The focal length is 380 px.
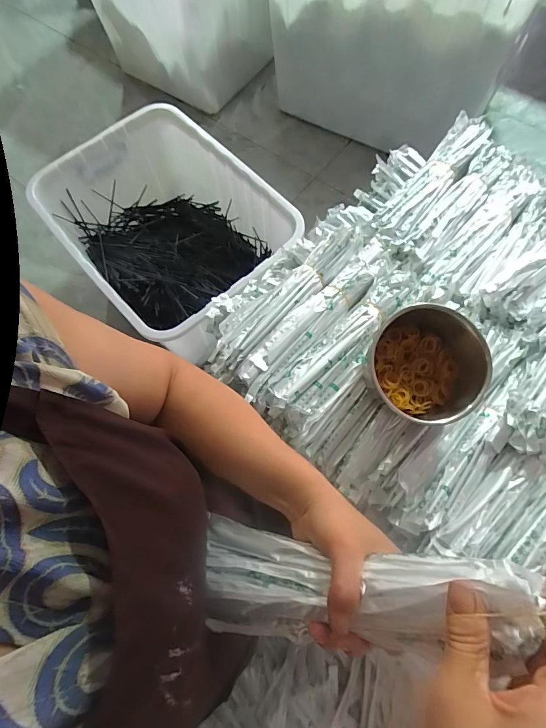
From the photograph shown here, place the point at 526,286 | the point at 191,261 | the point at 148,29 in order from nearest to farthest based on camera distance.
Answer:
the point at 526,286 → the point at 191,261 → the point at 148,29

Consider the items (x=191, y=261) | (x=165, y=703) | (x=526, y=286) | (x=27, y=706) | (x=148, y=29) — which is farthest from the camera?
(x=148, y=29)

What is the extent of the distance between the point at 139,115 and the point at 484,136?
0.993 meters

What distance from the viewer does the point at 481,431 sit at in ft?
1.545

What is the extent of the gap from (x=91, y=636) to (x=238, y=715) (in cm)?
91.3

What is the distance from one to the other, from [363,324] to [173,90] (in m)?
1.864

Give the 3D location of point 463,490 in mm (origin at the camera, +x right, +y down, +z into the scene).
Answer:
(225, 149, 448)

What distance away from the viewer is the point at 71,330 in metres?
0.277

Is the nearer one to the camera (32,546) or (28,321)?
(32,546)

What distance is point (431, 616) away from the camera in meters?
0.212

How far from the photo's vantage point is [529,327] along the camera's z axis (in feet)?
1.645

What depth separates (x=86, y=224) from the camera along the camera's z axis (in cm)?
125.2

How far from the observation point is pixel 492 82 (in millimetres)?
1312

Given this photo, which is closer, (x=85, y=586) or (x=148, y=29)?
(x=85, y=586)

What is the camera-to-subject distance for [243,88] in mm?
1807

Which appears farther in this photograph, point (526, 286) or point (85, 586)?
point (526, 286)

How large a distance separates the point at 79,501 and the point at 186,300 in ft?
3.387

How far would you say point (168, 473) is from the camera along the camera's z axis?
254mm

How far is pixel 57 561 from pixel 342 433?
1.181 ft

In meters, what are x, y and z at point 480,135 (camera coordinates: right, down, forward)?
(0.334, -0.367, 0.612)

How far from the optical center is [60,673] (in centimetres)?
17.3

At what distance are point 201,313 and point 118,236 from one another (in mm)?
589

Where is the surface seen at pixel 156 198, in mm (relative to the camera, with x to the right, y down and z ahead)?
(-429, -606, 1394)
